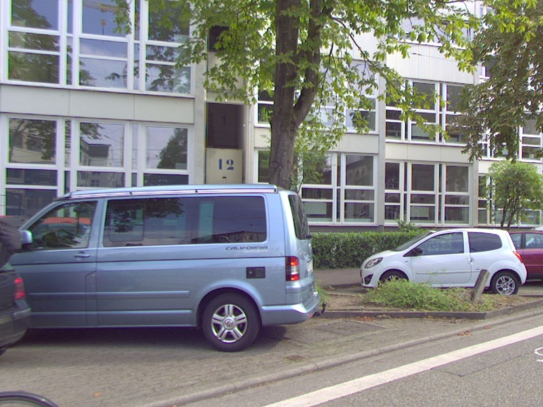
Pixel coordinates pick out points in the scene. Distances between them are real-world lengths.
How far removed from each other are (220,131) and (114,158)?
8559 millimetres

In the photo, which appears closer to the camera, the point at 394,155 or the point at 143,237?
the point at 143,237

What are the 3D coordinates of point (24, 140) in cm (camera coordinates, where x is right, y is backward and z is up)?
(-769, -1598, 189)

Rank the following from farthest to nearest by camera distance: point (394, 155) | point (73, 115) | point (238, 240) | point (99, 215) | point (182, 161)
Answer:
point (394, 155) > point (182, 161) > point (73, 115) > point (99, 215) > point (238, 240)

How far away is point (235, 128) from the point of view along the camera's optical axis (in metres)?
26.4

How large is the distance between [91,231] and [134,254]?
0.65 m

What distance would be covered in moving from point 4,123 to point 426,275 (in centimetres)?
1202

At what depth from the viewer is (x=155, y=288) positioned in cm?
589

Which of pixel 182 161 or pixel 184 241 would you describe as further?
pixel 182 161

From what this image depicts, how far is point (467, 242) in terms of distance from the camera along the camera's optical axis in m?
9.93

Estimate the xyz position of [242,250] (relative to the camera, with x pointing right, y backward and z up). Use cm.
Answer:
(-34, -577, -55)

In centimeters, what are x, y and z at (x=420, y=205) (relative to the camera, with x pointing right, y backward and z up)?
(702, -2198, -9)

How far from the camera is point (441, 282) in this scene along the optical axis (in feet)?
32.5

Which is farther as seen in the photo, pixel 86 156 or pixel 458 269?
pixel 86 156

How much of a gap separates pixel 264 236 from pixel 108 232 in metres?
2.00

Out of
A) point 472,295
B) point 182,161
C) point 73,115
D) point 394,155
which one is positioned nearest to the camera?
point 472,295

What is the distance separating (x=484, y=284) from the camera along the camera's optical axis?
9751 millimetres

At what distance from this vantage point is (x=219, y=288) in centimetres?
606

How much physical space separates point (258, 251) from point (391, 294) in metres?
3.58

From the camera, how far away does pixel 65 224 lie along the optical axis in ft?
8.54

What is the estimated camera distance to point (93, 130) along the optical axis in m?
16.6

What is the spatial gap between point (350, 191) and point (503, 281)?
523 inches

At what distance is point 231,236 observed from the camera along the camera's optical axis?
19.3ft
